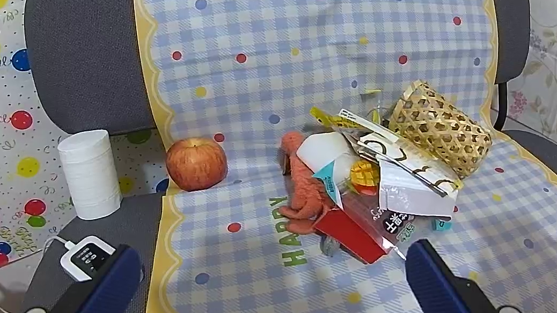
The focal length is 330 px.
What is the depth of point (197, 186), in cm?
43.3
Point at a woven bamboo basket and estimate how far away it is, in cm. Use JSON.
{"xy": [440, 128], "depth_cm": 39.1}
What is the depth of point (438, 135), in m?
0.390
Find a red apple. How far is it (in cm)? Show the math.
Pixel: (197, 164)
Edges: (167, 169), (226, 158)
Size in pixels = sqrt((226 - 167)**2 + (169 - 158)**2) = 60 px
Real size ~ 8.2 cm
Depth = focal length * real size / size in pixels = 330 * 8.2 / 60 = 45.1 cm
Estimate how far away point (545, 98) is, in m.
0.541
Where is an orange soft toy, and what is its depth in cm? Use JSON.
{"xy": [303, 181], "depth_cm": 34.7}
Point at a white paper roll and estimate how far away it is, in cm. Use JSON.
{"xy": [89, 173], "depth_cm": 37.3}
